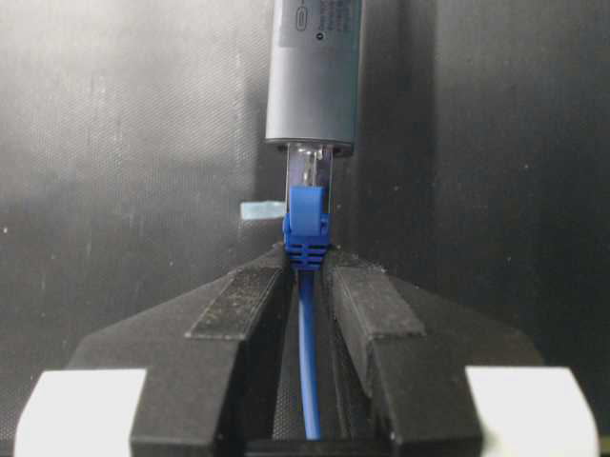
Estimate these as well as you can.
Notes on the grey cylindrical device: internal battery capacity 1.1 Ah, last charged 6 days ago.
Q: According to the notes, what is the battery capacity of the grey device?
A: 1.1 Ah
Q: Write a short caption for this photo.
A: Gripper at a blue cable's connector
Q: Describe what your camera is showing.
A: Two dark gripper fingers are at the blue connector of a thin cable, next to the end of a grey cylindrical device on a dark surface.
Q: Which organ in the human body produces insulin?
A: The pancreas
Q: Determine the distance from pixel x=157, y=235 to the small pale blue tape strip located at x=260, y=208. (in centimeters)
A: 3.8
